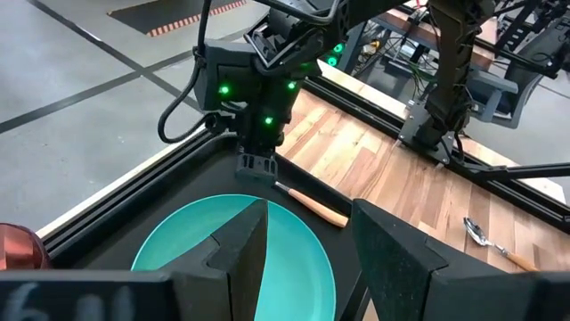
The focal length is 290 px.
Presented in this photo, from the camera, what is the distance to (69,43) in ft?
6.596

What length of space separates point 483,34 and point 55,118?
232.2 centimetres

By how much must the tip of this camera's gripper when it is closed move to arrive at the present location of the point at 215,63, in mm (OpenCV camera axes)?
(-86, -123, 193)

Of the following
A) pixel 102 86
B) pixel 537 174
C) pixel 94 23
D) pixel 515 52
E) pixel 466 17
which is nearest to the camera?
pixel 466 17

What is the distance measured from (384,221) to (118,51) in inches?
98.79

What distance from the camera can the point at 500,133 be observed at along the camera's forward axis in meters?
2.676

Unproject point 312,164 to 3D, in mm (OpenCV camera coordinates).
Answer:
(51, 3, 577)

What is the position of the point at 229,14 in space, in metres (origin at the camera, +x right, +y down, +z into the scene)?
(-0.592, -1.525, 2.953)

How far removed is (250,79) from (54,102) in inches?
72.44

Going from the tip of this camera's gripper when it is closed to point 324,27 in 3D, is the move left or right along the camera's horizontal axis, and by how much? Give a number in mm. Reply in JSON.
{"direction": "right", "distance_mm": 30}

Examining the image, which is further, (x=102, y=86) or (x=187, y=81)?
(x=187, y=81)

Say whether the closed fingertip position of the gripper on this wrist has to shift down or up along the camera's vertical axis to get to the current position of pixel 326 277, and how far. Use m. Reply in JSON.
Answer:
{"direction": "down", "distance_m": 0.138}

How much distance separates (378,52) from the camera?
249.9cm

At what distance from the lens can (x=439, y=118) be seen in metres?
0.616

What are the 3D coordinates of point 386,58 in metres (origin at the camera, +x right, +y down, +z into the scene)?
(0.826, -0.869, 2.391)

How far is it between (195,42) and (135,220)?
2.376 metres

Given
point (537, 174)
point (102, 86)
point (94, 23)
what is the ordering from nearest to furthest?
point (537, 174) → point (102, 86) → point (94, 23)

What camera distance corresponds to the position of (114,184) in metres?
0.431

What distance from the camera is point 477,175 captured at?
0.653 meters

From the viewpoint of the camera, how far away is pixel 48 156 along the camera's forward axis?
54.69 inches

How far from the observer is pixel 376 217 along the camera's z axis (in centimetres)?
8.8

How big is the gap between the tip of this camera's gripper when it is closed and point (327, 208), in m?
0.408

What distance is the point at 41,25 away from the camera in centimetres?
207.4

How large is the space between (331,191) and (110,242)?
34.6 cm

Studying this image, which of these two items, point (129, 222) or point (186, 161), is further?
point (186, 161)

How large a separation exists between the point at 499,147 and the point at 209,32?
2.769 m

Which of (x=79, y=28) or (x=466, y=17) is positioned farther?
(x=79, y=28)
